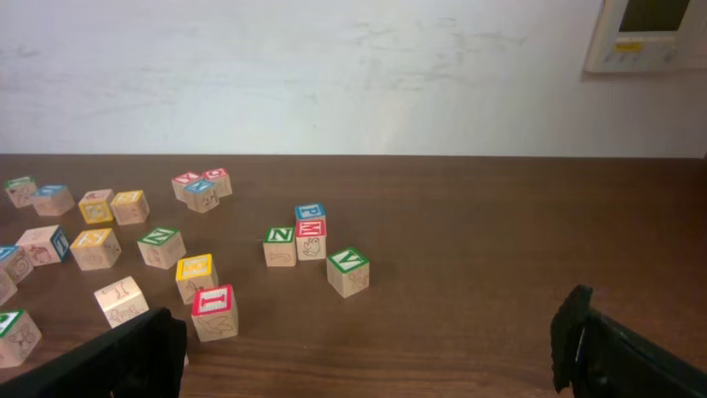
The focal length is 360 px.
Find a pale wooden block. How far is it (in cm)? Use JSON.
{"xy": [122, 299], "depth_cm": 29.7}
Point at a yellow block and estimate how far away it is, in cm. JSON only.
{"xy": [194, 265], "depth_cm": 33.0}
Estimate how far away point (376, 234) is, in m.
0.426
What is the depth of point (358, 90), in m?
0.581
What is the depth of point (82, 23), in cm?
54.1
